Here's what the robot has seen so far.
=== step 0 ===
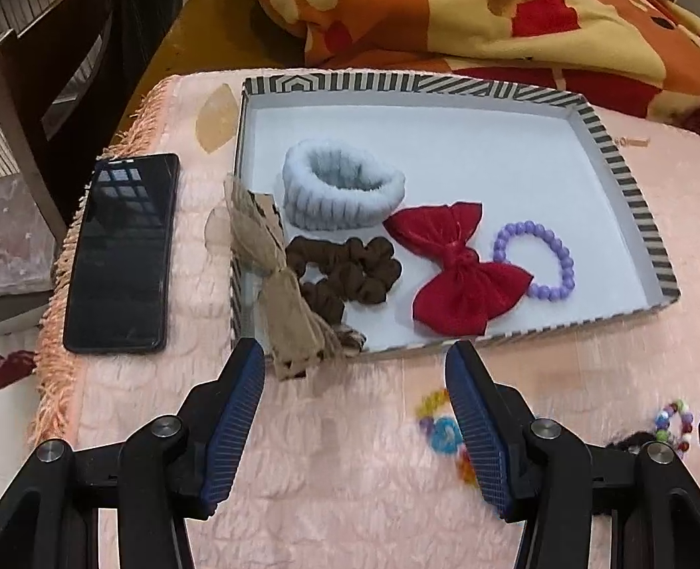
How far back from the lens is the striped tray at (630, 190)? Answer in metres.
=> 0.293
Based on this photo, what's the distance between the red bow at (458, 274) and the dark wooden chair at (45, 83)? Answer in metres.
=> 0.395
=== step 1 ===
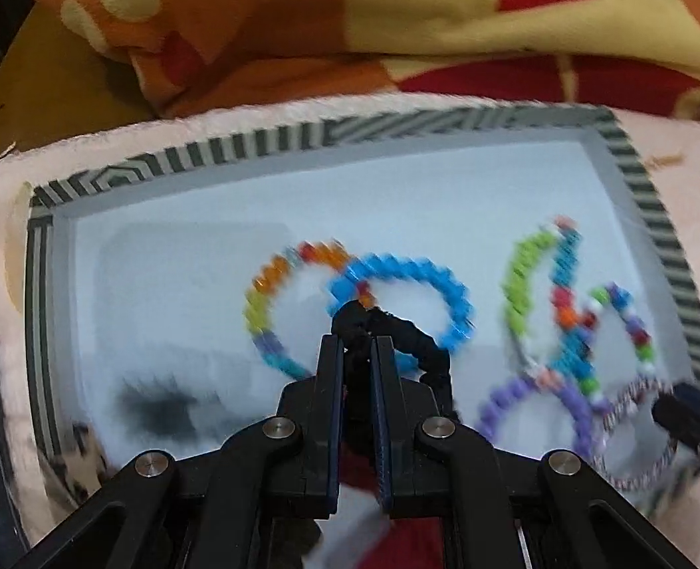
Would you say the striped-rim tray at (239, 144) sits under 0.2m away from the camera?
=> yes
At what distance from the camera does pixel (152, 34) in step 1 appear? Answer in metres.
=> 0.147
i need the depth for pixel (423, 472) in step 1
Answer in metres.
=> 0.073
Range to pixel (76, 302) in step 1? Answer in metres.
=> 0.168
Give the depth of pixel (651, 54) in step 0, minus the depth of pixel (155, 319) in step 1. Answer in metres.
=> 0.129
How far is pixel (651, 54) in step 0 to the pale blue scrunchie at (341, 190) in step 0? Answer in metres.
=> 0.386
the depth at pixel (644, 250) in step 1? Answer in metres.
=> 0.203
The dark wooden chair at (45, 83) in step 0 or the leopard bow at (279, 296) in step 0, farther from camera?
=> dark wooden chair
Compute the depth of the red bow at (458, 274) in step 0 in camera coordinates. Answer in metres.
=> 0.254
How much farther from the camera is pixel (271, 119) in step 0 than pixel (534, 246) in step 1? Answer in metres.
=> 0.120
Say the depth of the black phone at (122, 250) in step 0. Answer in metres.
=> 0.253
